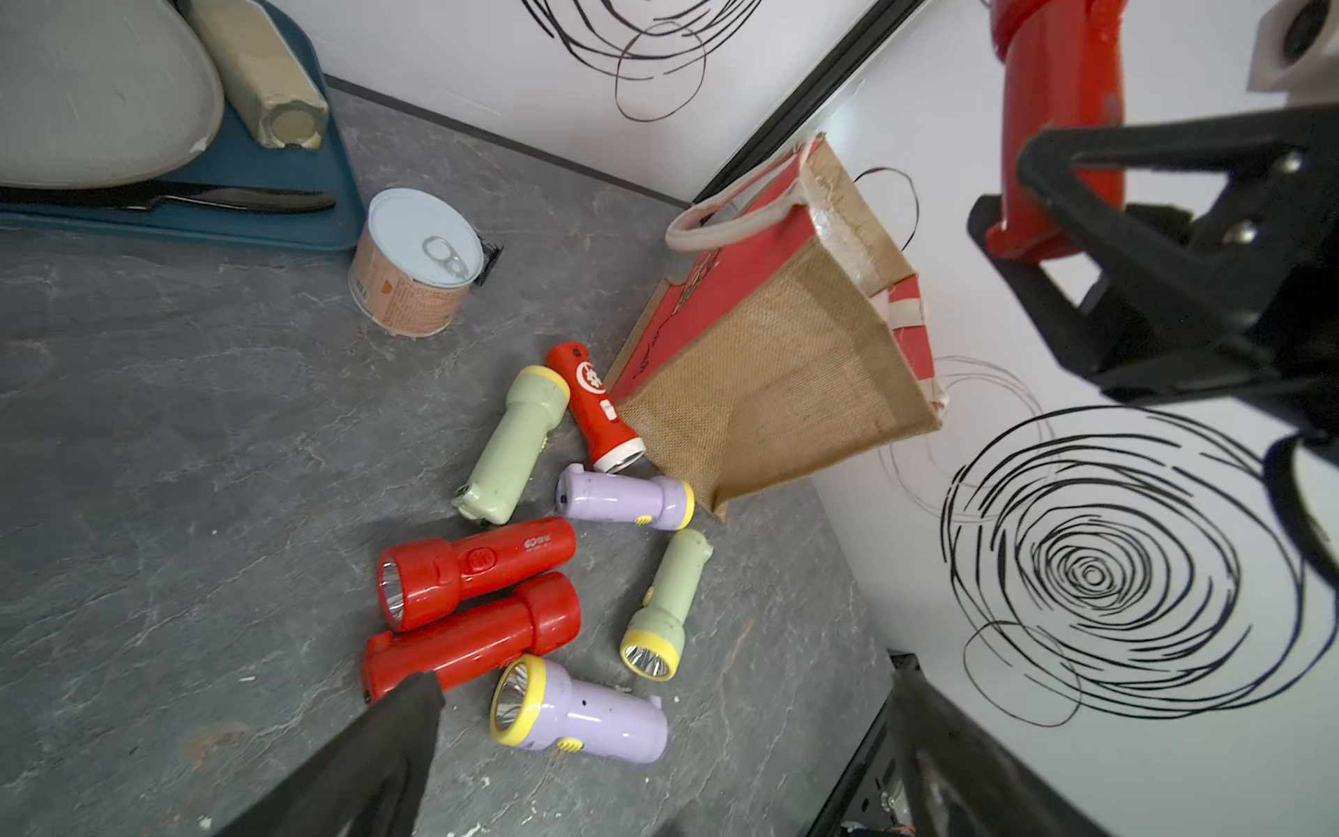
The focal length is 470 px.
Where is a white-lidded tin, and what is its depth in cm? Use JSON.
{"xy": [415, 266], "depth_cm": 31.3}
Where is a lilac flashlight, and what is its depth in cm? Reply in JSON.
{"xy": [569, 713], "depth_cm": 28.6}
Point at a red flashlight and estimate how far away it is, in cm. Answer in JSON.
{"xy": [429, 573], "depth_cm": 26.2}
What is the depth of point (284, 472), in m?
0.272
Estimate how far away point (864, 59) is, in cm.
61.3
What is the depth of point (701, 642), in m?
0.427
